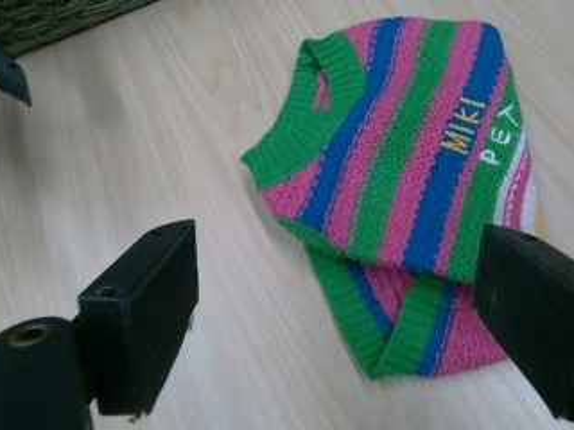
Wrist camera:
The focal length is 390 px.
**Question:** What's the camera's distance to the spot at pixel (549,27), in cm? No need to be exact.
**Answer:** Around 25cm

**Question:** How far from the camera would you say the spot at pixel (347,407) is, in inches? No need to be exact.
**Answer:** Around 7in

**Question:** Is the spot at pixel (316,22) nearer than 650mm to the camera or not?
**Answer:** Yep

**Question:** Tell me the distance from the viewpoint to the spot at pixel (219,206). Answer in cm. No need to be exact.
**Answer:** Around 23cm

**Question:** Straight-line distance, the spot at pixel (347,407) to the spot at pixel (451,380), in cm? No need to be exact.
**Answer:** Around 5cm

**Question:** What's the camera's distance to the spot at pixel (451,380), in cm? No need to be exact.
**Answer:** Around 18cm

